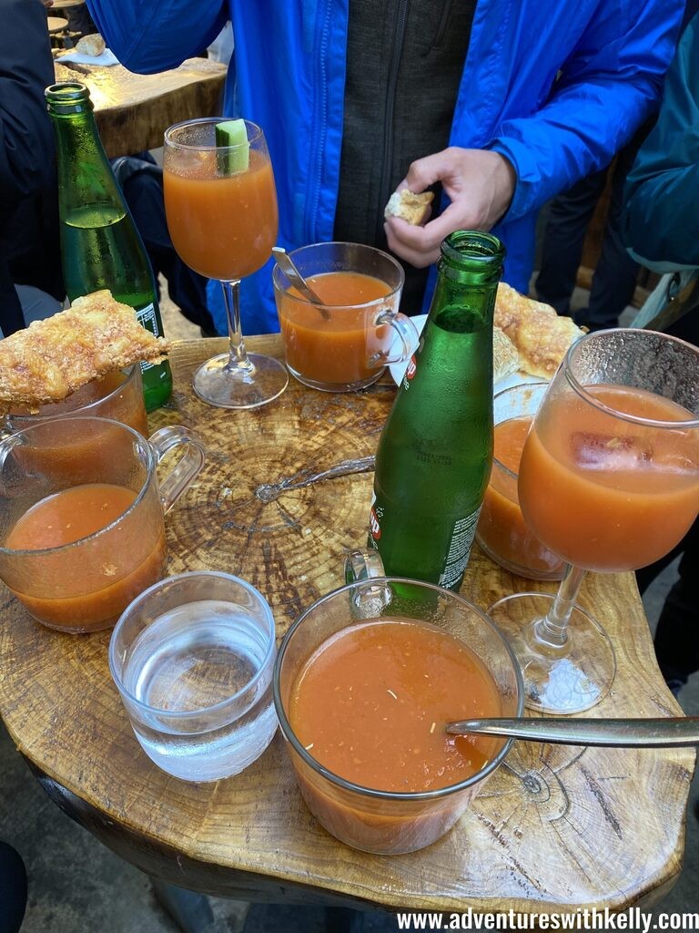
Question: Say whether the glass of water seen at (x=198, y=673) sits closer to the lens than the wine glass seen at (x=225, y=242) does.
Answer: Yes

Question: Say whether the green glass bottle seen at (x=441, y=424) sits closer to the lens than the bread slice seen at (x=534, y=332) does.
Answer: Yes

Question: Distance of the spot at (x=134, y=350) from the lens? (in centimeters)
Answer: Around 41.1 centimeters

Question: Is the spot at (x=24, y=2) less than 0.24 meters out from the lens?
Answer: No

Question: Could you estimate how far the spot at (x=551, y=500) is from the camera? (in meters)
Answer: Around 0.331 meters

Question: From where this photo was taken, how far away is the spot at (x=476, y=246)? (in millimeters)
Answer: Around 330 millimeters

